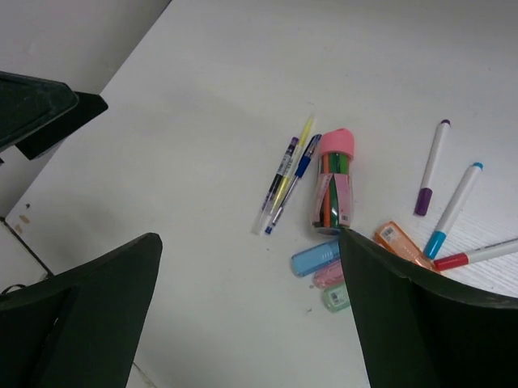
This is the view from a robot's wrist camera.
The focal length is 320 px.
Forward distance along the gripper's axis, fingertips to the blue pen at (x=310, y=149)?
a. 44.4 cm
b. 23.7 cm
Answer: b. 23.7 cm
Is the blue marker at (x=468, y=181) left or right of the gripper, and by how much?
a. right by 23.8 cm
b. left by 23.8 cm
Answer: a. right by 23.8 cm
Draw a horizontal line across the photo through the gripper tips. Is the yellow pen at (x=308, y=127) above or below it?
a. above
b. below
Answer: a. above
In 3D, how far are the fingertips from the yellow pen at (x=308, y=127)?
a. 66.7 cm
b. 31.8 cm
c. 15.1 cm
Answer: b. 31.8 cm
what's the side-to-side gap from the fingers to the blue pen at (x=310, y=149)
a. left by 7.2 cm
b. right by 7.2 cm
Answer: b. right by 7.2 cm
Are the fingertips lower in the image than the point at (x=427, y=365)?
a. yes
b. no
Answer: b. no
